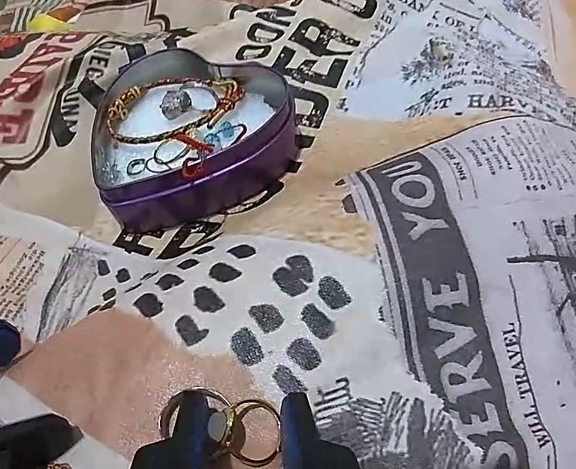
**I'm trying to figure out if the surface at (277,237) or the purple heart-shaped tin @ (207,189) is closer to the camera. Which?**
surface at (277,237)

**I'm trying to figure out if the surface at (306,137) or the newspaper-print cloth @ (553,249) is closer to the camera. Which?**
newspaper-print cloth @ (553,249)

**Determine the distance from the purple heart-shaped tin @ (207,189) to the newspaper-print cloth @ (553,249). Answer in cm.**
14.5

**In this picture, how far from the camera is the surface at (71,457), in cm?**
11.0

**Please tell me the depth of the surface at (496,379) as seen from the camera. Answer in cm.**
12.5

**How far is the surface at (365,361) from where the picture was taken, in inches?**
5.1

